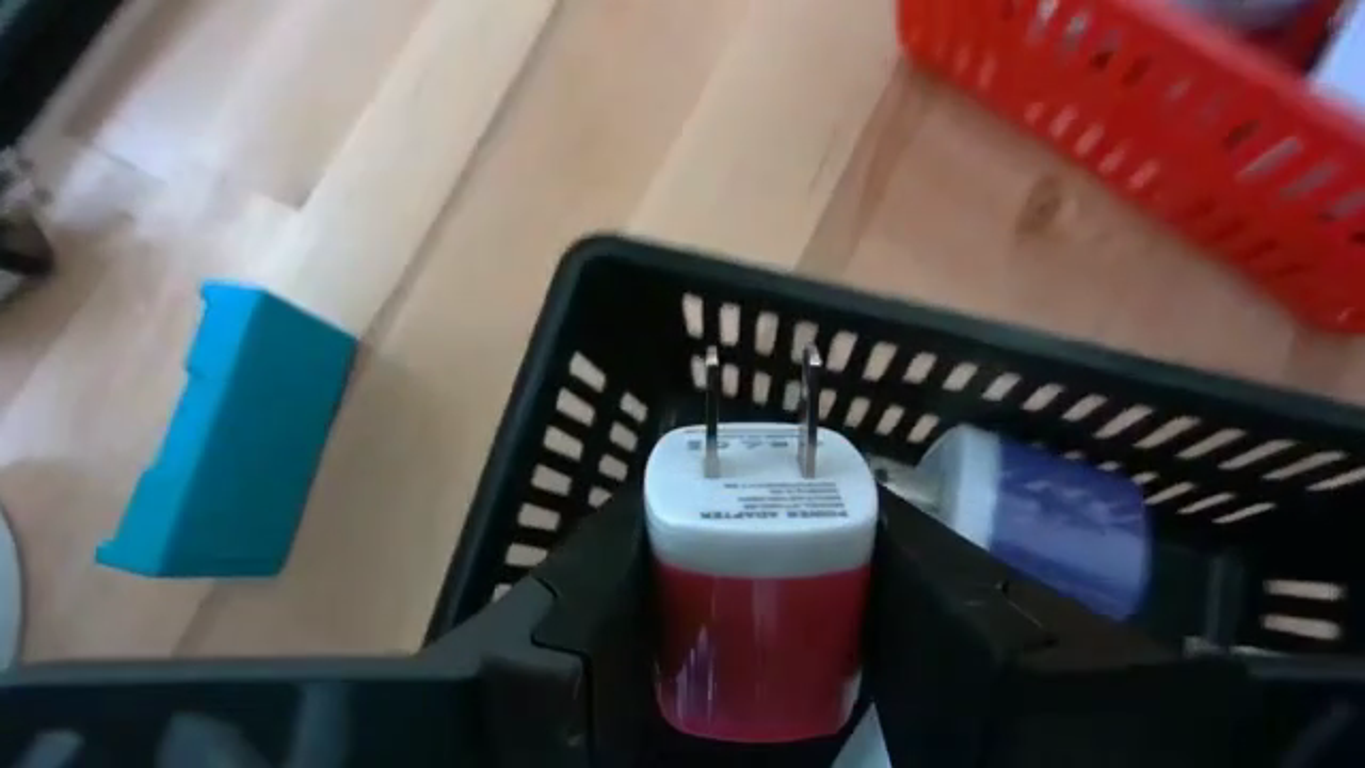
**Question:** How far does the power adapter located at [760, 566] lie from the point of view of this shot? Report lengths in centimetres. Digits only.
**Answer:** 8.0

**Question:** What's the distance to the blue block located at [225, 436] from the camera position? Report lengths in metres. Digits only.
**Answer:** 0.145

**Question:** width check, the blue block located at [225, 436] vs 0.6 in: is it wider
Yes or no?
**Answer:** yes

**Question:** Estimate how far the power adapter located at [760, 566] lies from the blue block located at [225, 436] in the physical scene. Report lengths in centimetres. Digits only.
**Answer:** 12.5

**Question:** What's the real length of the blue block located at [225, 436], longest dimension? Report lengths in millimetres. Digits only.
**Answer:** 61

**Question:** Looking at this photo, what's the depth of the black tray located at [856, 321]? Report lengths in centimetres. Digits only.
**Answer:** 11.1

